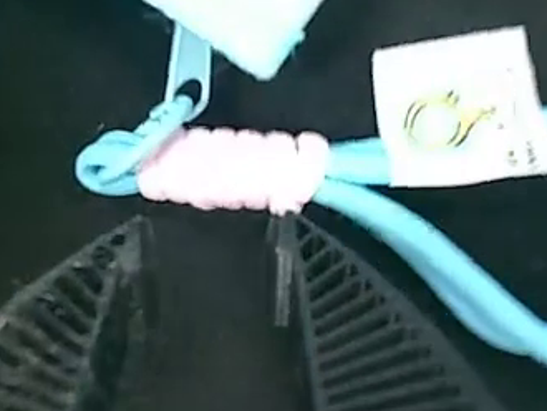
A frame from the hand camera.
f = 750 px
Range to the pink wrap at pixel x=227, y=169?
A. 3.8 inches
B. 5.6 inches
B
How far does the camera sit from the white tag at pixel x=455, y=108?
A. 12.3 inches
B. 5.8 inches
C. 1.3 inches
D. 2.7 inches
B
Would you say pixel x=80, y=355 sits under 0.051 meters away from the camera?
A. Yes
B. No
B
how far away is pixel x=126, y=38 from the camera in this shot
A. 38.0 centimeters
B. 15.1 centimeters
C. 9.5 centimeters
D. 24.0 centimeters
B
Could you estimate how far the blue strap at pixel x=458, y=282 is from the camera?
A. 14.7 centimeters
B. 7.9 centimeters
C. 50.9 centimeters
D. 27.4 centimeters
A
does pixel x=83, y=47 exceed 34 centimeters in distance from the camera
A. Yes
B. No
B
